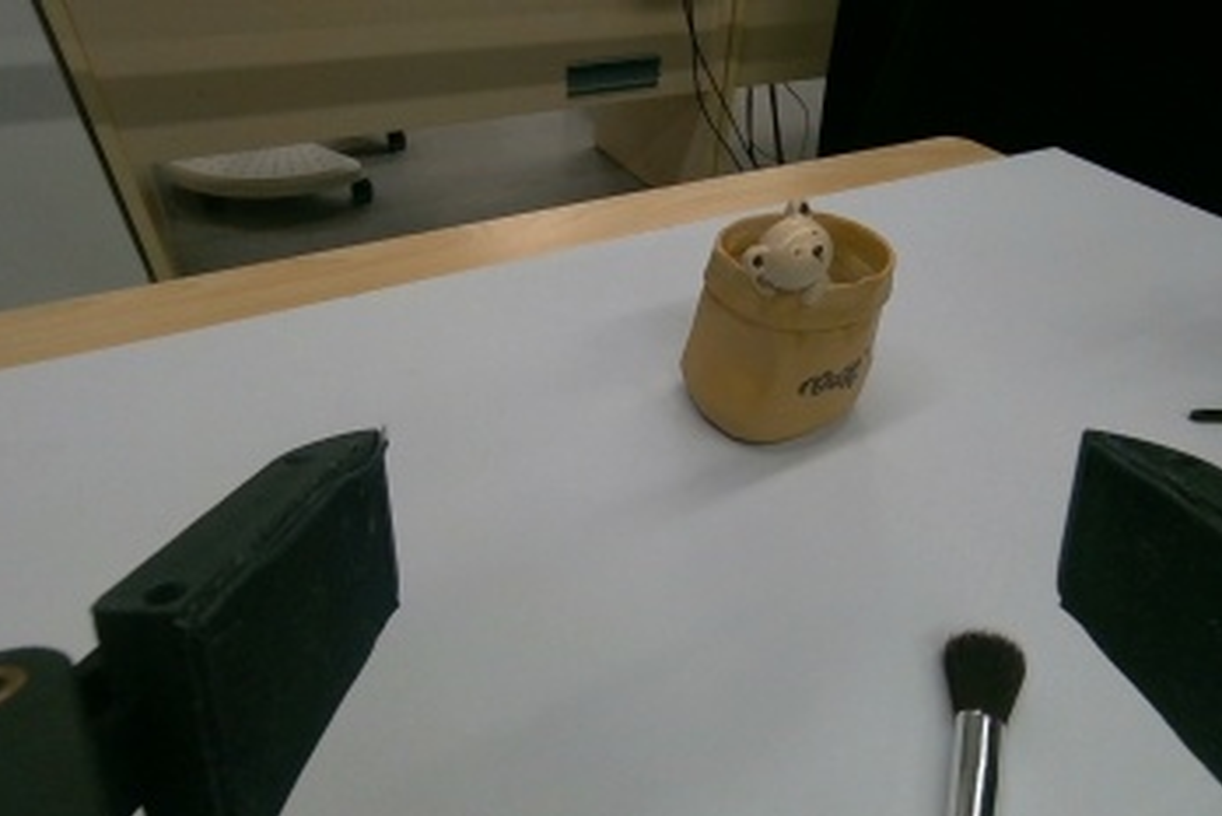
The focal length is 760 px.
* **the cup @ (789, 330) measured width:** 3.0 inches
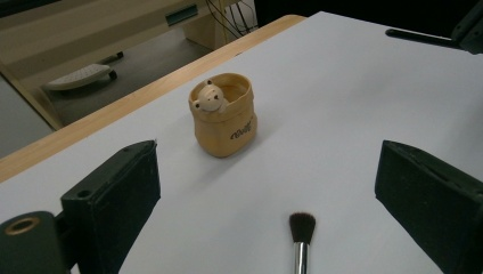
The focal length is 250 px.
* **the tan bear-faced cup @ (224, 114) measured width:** 2.9 inches
